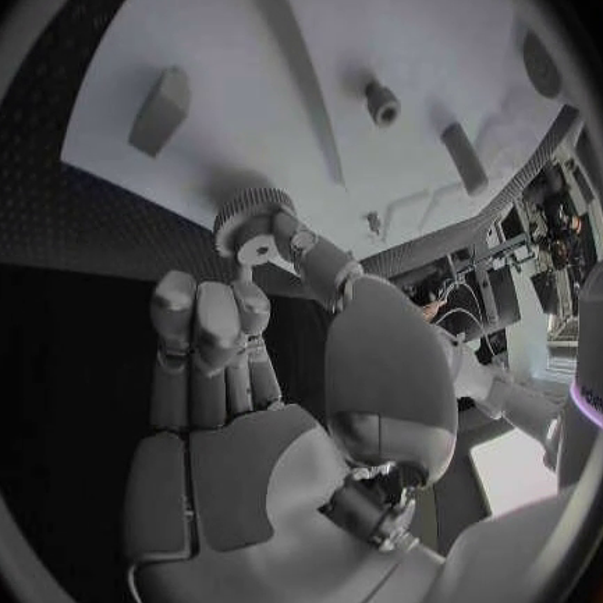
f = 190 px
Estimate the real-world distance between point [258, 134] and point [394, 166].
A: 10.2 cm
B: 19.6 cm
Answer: A
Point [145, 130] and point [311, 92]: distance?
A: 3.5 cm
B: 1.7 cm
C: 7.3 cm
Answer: C
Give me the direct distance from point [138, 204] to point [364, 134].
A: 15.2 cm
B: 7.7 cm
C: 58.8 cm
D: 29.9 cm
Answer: A
